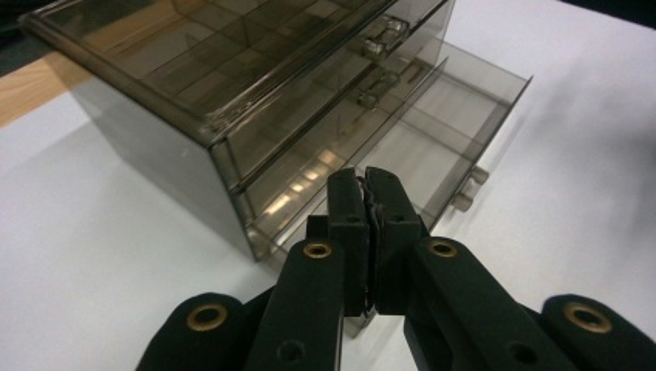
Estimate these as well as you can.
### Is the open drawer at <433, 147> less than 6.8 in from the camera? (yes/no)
No

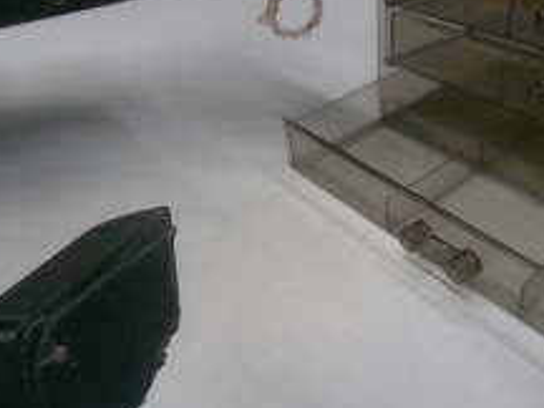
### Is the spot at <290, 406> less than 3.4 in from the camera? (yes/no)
No

